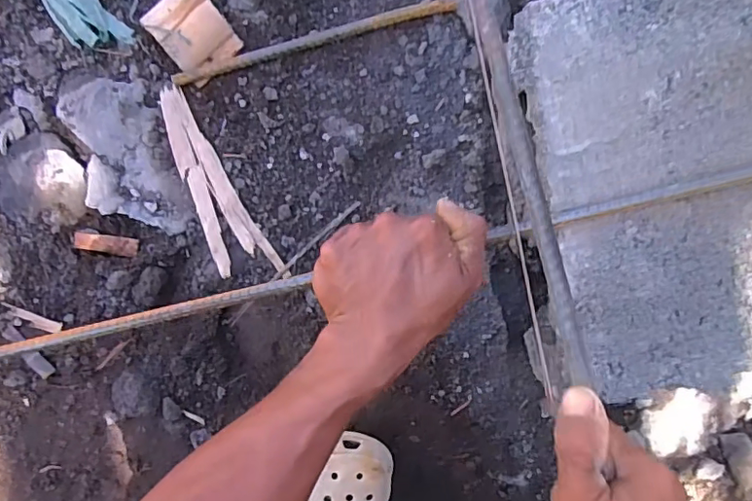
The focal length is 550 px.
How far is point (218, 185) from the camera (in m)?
0.48
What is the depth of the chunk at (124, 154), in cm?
48.5
